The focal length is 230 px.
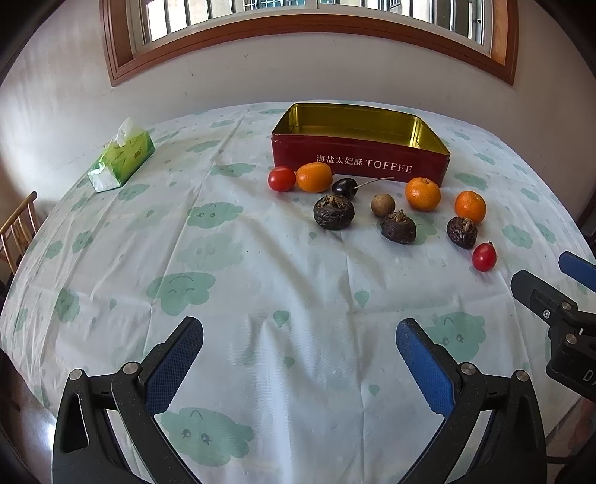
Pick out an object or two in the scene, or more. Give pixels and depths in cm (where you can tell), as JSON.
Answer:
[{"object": "dark cherry", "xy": [344, 187], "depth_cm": 23.0}, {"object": "empty red toffee tin", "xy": [359, 164], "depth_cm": 26.3}, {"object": "cherry tomato", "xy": [281, 178], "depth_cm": 24.2}, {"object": "wooden chair", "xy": [16, 231]}, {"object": "kumquat", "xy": [314, 177], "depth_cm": 23.3}, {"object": "longan", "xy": [382, 205], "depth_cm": 21.2}]

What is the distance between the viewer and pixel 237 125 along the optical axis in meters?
0.423

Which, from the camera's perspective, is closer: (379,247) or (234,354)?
(234,354)

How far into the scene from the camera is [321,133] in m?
0.368

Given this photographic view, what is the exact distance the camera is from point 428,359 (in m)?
0.072

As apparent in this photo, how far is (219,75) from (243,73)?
8.1cm

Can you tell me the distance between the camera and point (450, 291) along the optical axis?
0.168m

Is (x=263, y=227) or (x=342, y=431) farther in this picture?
(x=263, y=227)

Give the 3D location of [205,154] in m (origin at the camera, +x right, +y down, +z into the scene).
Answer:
(-0.162, -0.167, 0.341)

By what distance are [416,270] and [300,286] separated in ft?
0.338

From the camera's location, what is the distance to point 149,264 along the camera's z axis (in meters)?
0.198

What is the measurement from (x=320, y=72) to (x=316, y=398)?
2.537 feet

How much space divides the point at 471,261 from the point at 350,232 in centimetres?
13.3

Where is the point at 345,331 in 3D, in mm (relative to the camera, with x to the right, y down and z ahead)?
(32, 57, 153)

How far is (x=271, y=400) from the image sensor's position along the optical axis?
12.4 cm

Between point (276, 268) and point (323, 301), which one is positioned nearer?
point (323, 301)

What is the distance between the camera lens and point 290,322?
0.523ft

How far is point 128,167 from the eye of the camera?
313mm
